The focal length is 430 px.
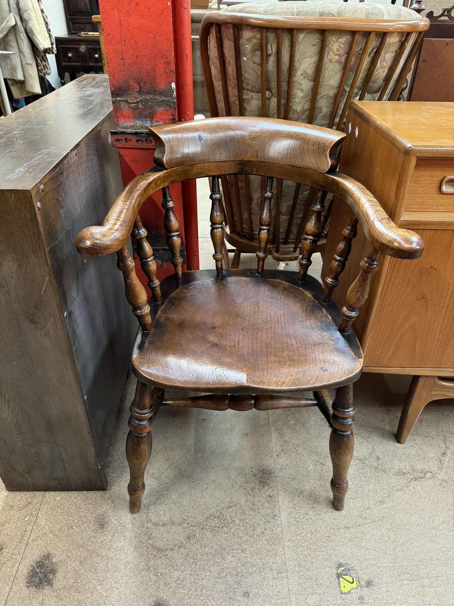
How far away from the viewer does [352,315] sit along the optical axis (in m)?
0.94

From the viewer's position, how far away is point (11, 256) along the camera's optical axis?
0.81 metres

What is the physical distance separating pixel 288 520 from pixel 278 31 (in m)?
1.36

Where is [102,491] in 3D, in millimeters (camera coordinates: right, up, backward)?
(-347, -521, -1184)

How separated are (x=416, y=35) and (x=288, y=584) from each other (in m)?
1.55

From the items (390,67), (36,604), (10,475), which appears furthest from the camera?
(390,67)

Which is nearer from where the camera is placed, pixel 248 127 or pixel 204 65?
pixel 248 127

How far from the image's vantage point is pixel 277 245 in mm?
1809

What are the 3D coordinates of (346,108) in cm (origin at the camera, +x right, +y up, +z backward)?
(40, 65, -143)

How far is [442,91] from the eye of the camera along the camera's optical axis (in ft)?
6.12

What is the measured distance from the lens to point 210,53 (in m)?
1.45

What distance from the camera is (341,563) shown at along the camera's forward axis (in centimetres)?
104

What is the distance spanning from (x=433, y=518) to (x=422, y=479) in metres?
0.12

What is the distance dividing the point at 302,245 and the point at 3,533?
1.07 m

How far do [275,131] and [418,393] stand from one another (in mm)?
840

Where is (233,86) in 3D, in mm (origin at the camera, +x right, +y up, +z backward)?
(22, 729, -1436)

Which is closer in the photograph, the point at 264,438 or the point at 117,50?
the point at 117,50

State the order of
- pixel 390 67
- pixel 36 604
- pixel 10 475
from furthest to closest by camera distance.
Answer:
1. pixel 390 67
2. pixel 10 475
3. pixel 36 604

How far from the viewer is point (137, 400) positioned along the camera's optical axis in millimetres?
978

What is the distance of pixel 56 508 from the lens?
1.14 metres

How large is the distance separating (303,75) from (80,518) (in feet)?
4.72

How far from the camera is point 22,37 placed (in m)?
3.27

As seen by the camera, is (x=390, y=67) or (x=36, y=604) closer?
(x=36, y=604)
